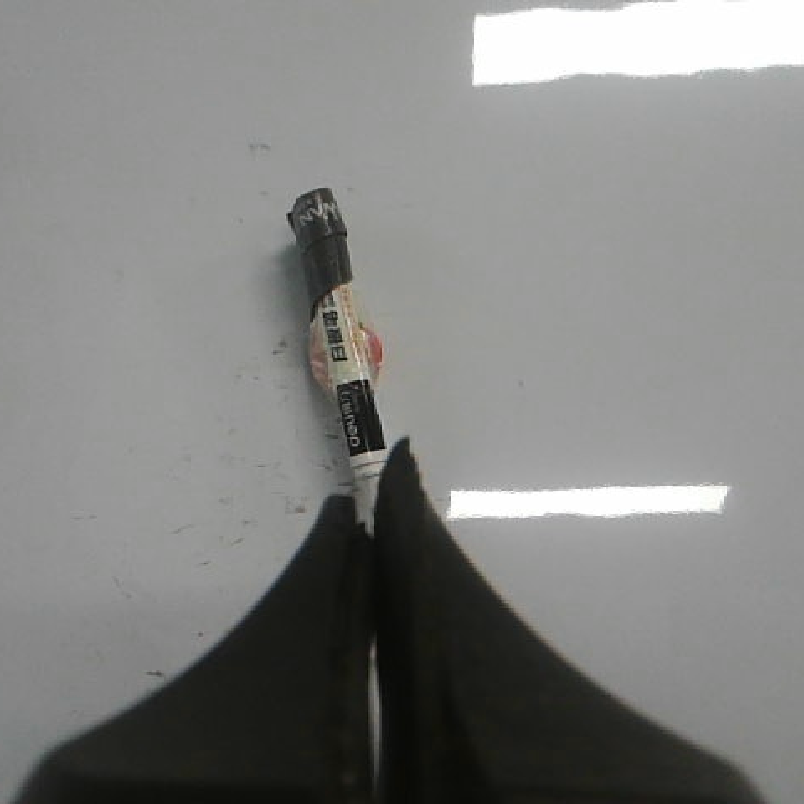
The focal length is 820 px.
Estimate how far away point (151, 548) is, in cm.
32.9
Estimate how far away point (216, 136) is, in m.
0.37
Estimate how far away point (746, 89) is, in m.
0.36
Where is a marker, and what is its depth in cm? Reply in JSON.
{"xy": [347, 350], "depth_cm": 31.8}
